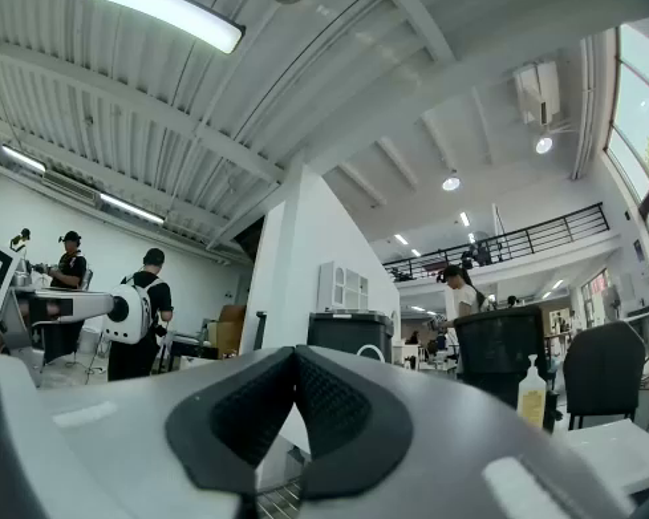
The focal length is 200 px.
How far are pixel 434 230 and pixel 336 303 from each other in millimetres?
6102

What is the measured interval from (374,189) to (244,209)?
5.810 meters

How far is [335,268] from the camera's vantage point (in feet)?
9.448

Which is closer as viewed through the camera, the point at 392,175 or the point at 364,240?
the point at 364,240

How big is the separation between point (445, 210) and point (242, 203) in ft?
21.917

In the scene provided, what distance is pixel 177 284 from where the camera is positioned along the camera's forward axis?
3.541m

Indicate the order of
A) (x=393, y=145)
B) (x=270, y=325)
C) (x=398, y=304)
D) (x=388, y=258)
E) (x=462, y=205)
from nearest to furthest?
(x=270, y=325) → (x=398, y=304) → (x=393, y=145) → (x=462, y=205) → (x=388, y=258)

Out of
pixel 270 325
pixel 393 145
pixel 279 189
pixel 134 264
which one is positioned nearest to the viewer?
pixel 270 325

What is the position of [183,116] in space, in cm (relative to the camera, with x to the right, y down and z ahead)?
(-130.0, -137.1, 135.3)

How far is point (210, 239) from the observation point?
12.418 feet

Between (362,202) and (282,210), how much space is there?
5.435 m

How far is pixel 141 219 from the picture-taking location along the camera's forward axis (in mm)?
3207

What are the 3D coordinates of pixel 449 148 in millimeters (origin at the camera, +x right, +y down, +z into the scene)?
(3808, -3217, 5120)

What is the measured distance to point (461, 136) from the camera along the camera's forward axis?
4.656 m

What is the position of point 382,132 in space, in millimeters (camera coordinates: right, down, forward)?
(486, -992, 1410)

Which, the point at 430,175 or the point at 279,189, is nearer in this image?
the point at 279,189

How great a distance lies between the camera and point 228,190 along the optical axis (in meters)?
2.500

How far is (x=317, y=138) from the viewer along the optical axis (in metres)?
1.710

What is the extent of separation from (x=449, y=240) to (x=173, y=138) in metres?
8.436

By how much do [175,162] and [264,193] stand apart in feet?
4.132

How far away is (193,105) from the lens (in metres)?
1.302

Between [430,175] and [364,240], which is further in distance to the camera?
[430,175]

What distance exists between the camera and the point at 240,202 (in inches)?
108.88
